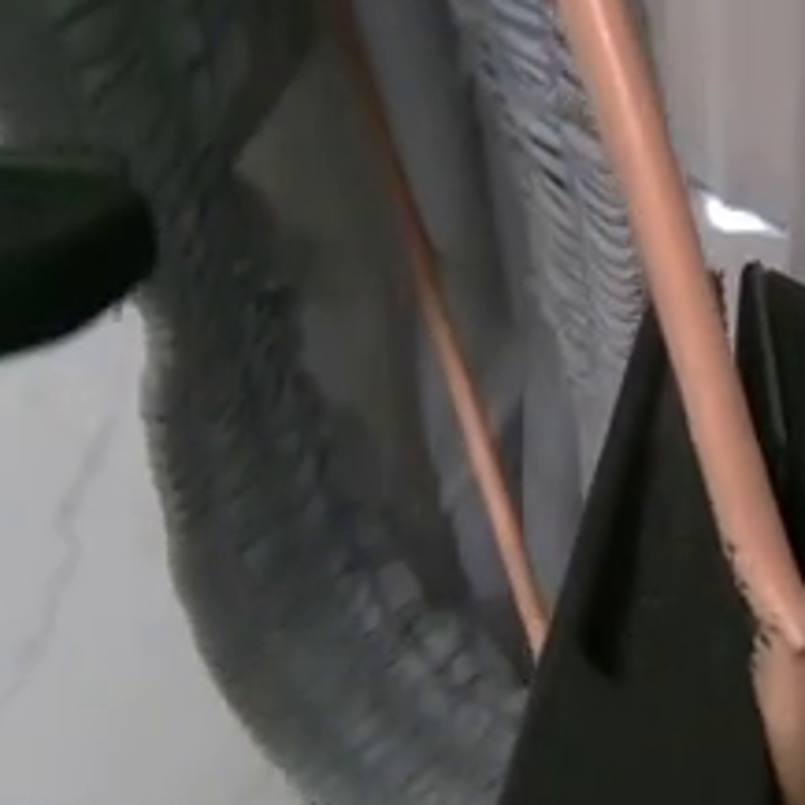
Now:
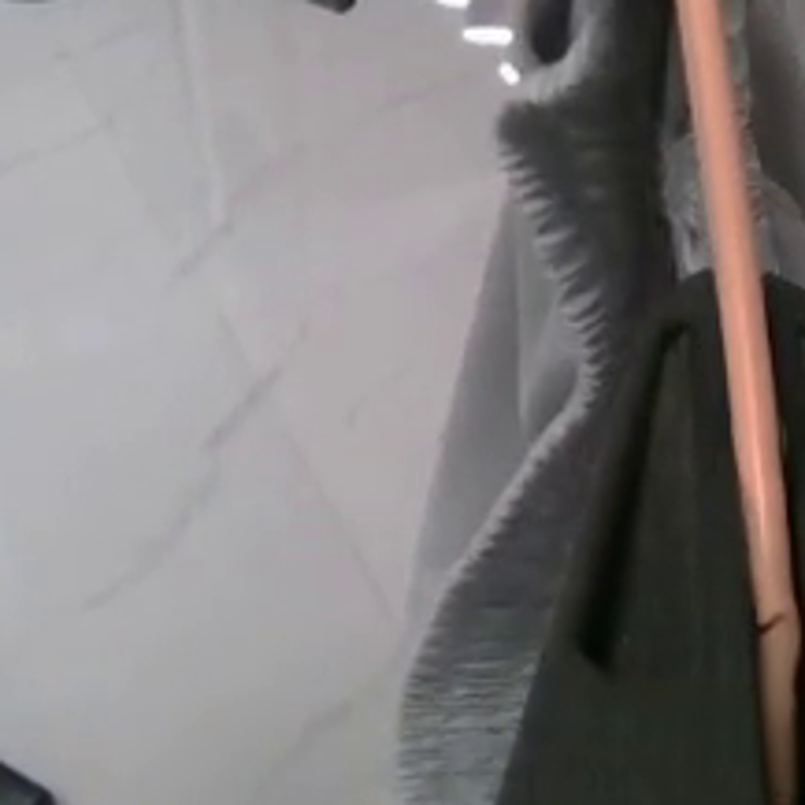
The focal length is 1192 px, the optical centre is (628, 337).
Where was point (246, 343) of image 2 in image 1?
[66, 405]
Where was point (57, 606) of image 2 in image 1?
out of view
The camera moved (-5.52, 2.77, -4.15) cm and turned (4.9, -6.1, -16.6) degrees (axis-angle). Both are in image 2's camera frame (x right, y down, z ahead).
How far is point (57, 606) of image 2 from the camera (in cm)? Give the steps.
Same point in image 1: out of view, so can't triangulate
Depth ≈ 135.3 cm
